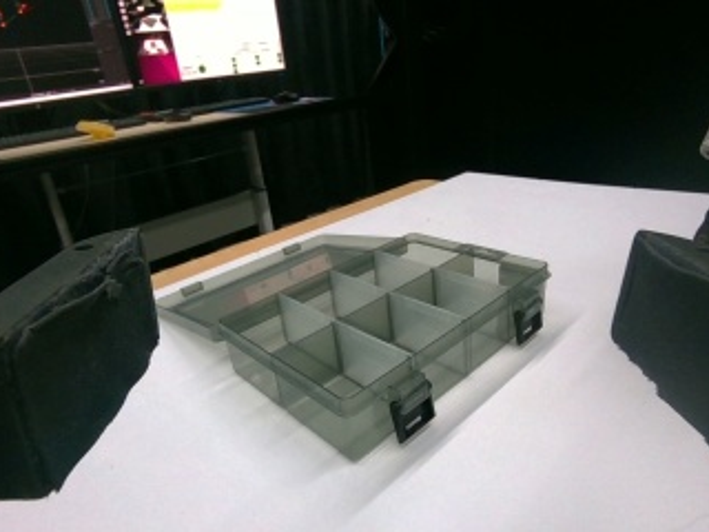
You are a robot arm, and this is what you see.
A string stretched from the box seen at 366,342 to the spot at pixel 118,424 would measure 162 millimetres.
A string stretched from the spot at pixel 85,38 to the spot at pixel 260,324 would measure 1380 millimetres.
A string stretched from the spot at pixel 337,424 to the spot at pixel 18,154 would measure 1275 millimetres.
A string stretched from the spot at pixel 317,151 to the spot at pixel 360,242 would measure 1642 millimetres.
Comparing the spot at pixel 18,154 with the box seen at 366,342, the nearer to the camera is the box seen at 366,342.
